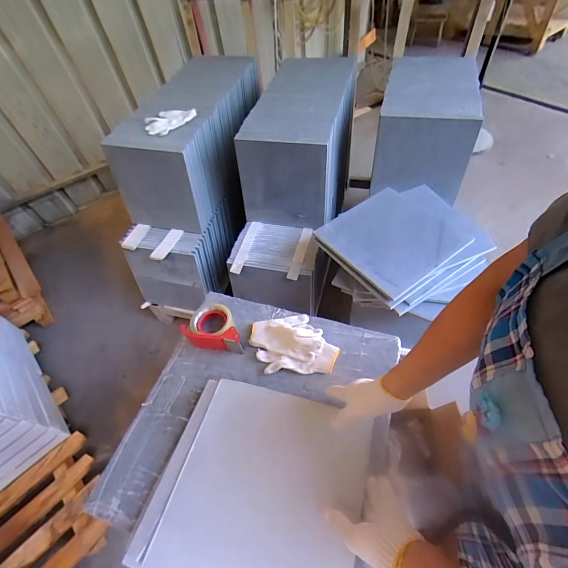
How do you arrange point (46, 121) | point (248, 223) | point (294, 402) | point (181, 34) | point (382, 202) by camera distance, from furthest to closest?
point (46, 121) → point (181, 34) → point (248, 223) → point (382, 202) → point (294, 402)

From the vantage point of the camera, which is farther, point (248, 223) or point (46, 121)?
point (46, 121)

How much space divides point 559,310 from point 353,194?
179.3 cm

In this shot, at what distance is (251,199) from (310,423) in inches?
33.46

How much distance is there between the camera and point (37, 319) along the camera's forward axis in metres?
1.61

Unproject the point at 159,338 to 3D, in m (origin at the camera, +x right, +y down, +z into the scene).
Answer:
(-0.601, 0.265, 1.541)

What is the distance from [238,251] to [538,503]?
1.05 metres

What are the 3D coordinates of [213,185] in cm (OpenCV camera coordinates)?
(-28.5, -39.6, 128.4)

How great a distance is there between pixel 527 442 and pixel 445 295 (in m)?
0.67

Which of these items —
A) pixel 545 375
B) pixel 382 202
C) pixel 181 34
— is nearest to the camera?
pixel 545 375

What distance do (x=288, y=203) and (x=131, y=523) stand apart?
97.4cm

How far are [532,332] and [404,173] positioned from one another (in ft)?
3.33

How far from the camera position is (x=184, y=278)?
4.155ft

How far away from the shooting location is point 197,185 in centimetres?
122.2

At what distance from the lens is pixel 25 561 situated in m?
0.94

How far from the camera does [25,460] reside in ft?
3.53

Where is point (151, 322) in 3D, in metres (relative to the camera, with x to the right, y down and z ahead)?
(-0.652, 0.187, 1.571)

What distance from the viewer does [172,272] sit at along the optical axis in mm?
1254

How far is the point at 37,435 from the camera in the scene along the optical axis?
107.9 cm

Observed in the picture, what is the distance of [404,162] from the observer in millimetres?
1100

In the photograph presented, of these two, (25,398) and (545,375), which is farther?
(25,398)

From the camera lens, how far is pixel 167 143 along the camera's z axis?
1.14 metres

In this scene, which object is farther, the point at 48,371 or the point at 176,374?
the point at 48,371
